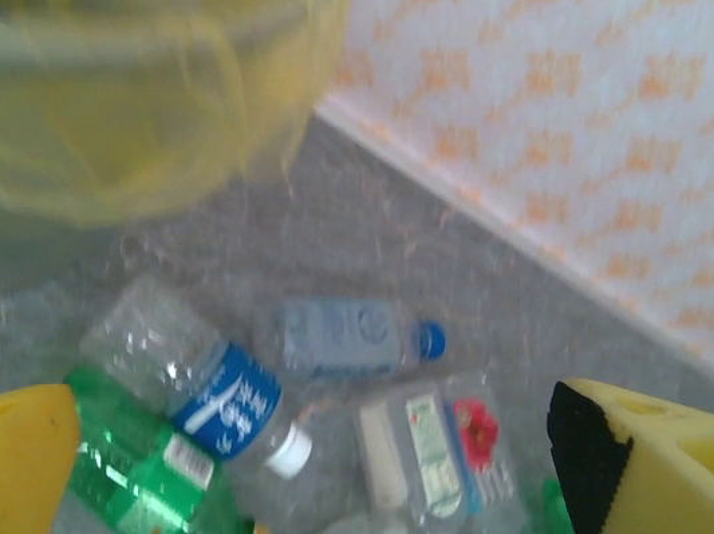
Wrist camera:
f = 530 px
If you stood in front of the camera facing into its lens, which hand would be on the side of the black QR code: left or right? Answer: Right
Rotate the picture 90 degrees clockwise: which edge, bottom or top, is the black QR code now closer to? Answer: Top
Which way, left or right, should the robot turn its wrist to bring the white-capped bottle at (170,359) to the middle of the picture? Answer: Left
